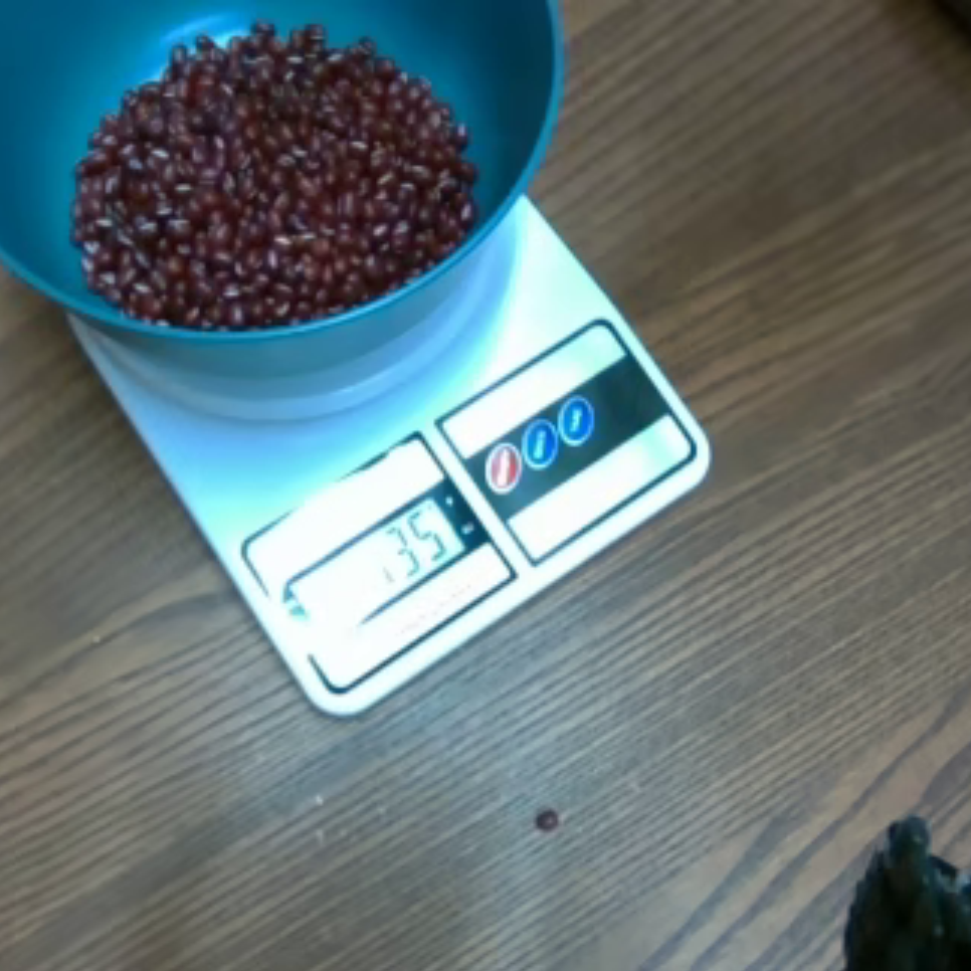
[request] If the end effector wanted to touch the blue bowl near (28, 61), how should it shift along each of its own axes in centimeters?
[reply] 10.9 centimeters to the left, 7.4 centimeters up, 24.5 centimeters forward
[request] How deep is the white scale near (405, 493) relative to the fingertips, in the gripper's pointing direction in centimeters?
[reply] Around 21.3 centimeters
